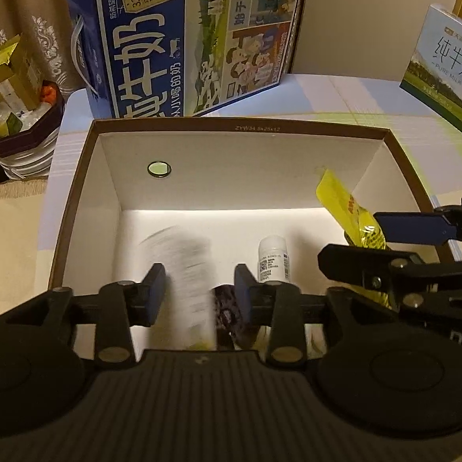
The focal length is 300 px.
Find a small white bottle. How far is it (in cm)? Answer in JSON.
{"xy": [273, 250], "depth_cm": 25.0}
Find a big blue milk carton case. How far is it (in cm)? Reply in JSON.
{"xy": [187, 31], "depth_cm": 27.2}
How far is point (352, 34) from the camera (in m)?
0.81
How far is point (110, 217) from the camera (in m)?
0.25
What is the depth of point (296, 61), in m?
1.28
